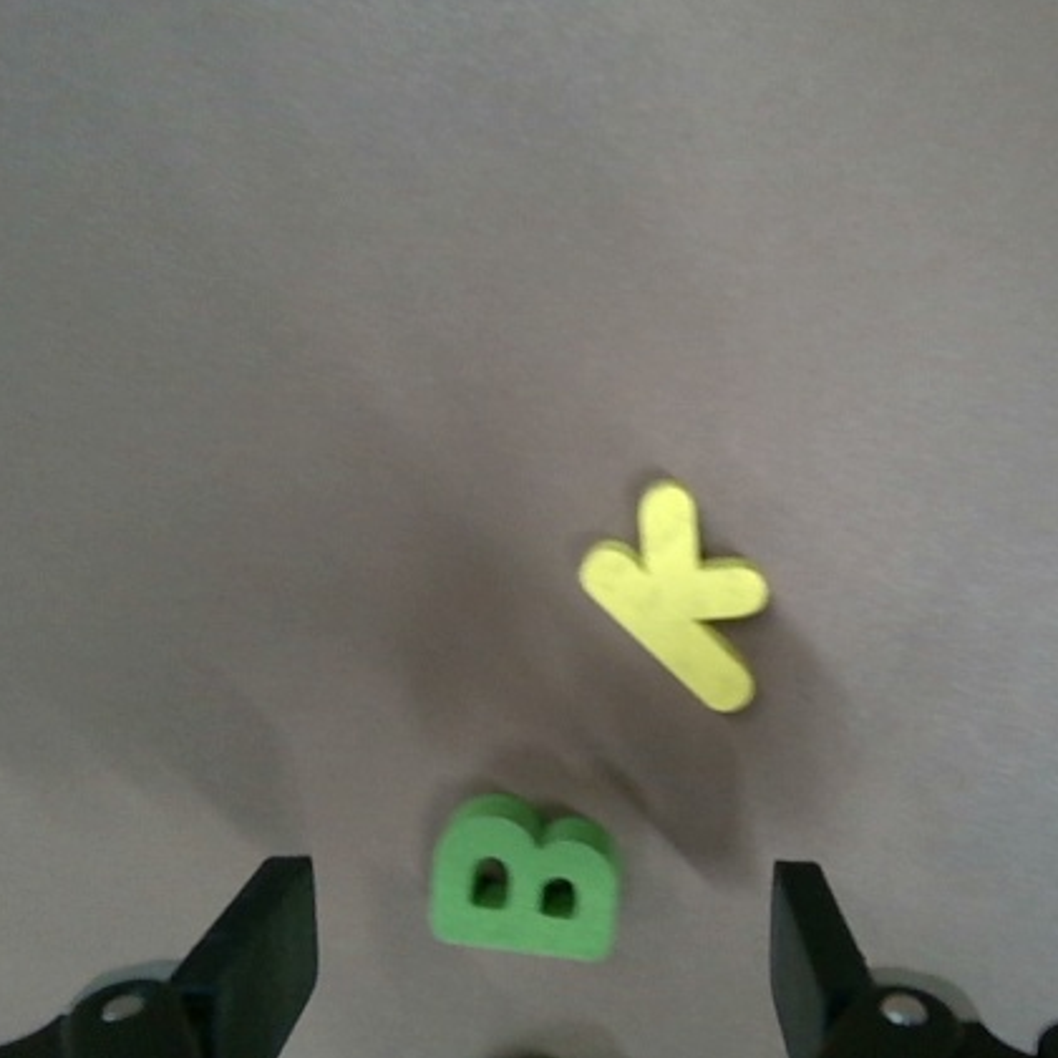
**Estimate the distance from the camera to the small green letter near (525, 885). Use a full sentence.**
The small green letter near (525, 885) is at a depth of 16.3 cm.

**Let's figure out how wide the small green letter near (525, 885) is. Use a full sentence.**
The physical width of the small green letter near (525, 885) comes out to 3.1 cm.

